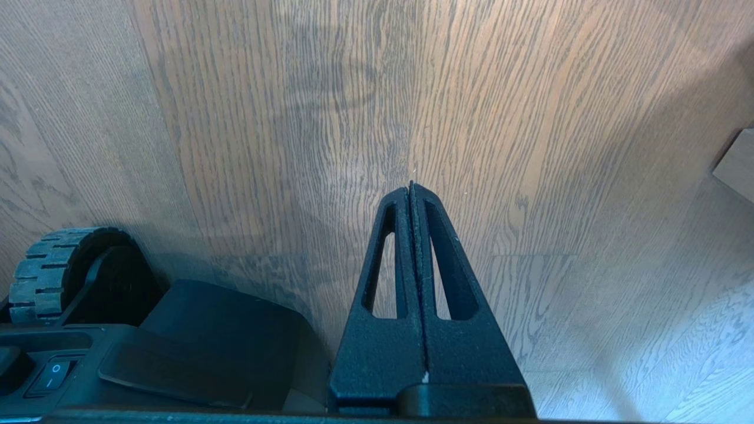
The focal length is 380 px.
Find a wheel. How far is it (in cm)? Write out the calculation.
Pixel: (50, 272)
Opposite edges: (37, 242), (80, 288)
Size in pixels = sqrt((80 - 37)^2 + (288 - 242)^2) = 63 px
Actual size: about 6.5 cm
Depth = focal length * actual size / size in pixels = 380 * 6.5 / 63 = 39.2 cm
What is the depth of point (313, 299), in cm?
55.7
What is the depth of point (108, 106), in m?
0.376
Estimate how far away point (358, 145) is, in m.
0.412
